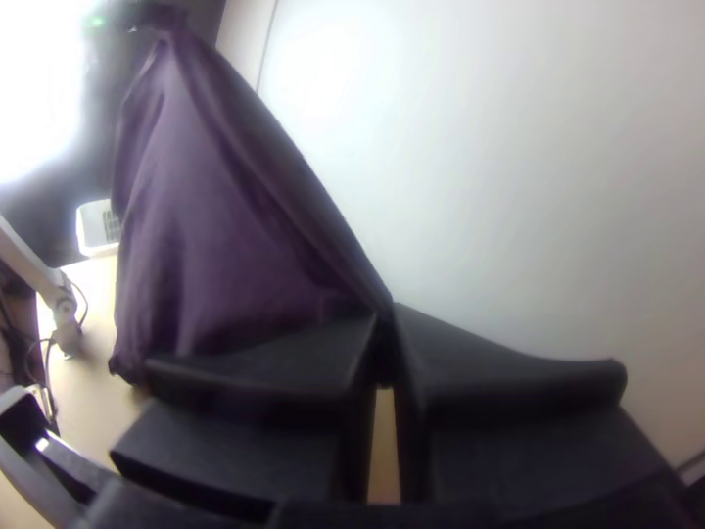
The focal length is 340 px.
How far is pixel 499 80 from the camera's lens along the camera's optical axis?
0.57m

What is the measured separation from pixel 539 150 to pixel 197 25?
5.690ft

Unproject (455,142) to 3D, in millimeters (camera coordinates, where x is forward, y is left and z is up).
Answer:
(678, -225, 266)

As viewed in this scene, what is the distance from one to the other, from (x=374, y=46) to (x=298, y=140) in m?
0.41

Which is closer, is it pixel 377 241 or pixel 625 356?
pixel 625 356

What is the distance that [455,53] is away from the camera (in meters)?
0.61

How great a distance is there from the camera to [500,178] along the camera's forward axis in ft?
2.07

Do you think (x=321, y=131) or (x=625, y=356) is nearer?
(x=625, y=356)

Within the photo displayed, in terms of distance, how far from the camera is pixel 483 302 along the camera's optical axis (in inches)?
28.80

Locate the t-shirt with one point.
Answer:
[212,216]

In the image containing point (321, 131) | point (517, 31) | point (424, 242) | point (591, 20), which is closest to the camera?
point (591, 20)

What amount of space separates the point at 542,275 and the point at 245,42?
141.2cm

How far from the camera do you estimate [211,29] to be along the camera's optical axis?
1.32m

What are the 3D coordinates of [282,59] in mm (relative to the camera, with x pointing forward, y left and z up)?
(1017, 269, 715)

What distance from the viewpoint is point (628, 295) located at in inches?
19.58

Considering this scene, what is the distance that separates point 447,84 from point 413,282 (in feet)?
1.62

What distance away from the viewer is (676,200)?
0.39 metres

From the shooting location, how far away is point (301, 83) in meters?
0.97
